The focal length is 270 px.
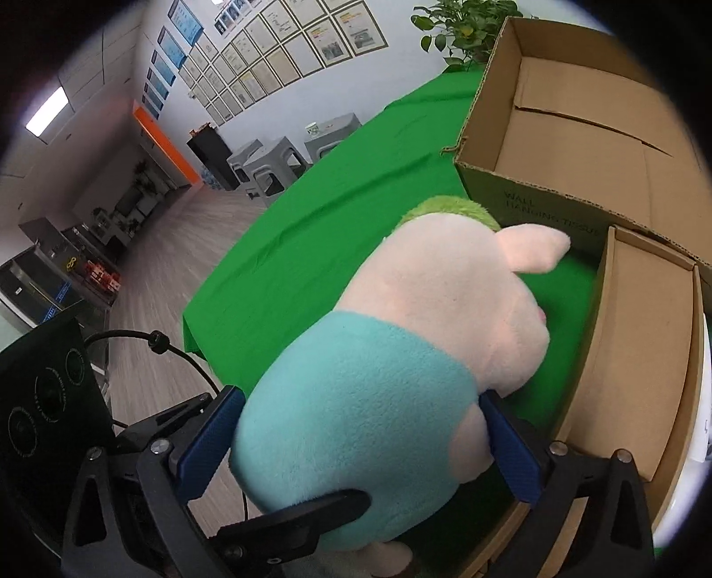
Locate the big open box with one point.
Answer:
[578,111]

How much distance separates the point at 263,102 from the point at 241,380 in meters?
2.453

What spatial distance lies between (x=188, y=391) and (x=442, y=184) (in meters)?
1.657

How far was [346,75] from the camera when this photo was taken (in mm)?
1209

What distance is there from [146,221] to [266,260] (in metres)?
7.623

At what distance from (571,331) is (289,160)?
6.864 feet

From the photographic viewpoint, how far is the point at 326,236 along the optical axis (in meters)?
0.332

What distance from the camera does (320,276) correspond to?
0.970ft

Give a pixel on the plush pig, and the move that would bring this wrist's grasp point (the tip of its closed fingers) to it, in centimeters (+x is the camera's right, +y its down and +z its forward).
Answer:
(378, 391), offset (0.5, -1.1, -5.0)

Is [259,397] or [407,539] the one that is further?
[407,539]

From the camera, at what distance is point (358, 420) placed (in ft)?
0.248

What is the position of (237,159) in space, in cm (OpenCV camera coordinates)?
(-110.2, -135.7, 207.2)

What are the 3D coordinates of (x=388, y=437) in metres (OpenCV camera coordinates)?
(0.009, 0.040, 0.076)

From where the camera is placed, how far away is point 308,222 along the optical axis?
1.212ft

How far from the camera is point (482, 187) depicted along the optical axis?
206mm

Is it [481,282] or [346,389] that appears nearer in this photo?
[346,389]

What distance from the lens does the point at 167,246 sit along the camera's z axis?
3.090 metres

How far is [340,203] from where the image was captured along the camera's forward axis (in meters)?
0.360

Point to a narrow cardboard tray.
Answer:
(644, 356)

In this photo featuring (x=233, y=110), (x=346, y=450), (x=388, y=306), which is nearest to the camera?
(x=346, y=450)
